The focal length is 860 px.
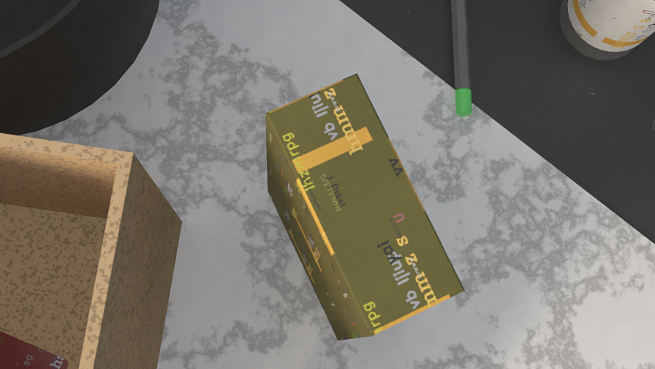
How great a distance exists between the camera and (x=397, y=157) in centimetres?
32.1

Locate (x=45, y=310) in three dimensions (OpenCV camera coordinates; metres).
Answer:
(-0.150, 0.067, 0.458)

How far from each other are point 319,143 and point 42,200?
7.17 inches

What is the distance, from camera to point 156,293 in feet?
1.36

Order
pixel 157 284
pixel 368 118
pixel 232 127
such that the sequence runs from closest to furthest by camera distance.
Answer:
pixel 368 118 → pixel 157 284 → pixel 232 127

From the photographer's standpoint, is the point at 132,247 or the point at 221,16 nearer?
the point at 132,247

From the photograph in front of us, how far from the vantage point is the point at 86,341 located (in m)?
0.29

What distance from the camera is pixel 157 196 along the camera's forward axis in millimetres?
376

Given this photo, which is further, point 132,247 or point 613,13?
point 613,13

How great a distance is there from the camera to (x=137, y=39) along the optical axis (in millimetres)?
473

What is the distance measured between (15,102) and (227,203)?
0.403ft

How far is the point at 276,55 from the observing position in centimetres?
49.5

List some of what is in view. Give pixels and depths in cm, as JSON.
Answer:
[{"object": "box", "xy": [354, 212], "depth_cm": 31.6}]

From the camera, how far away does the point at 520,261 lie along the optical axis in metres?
0.48

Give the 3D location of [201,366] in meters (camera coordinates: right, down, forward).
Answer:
(-0.067, 0.097, 0.460)

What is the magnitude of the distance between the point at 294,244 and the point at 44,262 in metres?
0.13

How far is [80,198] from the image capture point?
40.4cm

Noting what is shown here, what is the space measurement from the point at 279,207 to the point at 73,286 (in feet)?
0.39
